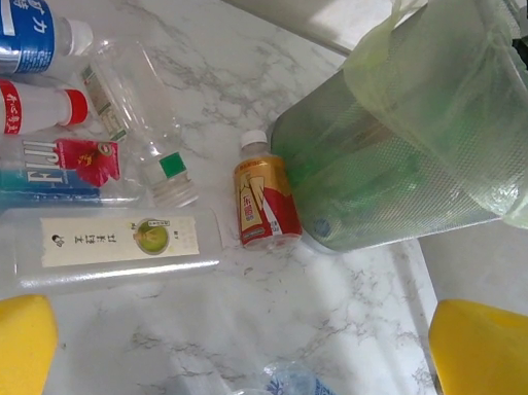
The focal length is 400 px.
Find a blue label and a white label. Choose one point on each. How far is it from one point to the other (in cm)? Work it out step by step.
Blue label: pixel (19, 14), depth ~ 30.0 cm
White label: pixel (73, 241), depth ~ 27.4 cm
Difference in the image plane ~ 17.5 cm
Depth difference = 30.0 - 27.4 = 2.6 cm
Straight-line distance = sqrt(difference in the image plane**2 + depth difference**2) = sqrt(17.5**2 + 2.6**2) = 17.7 cm
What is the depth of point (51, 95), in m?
0.327
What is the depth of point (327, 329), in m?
0.489
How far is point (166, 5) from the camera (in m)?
0.504
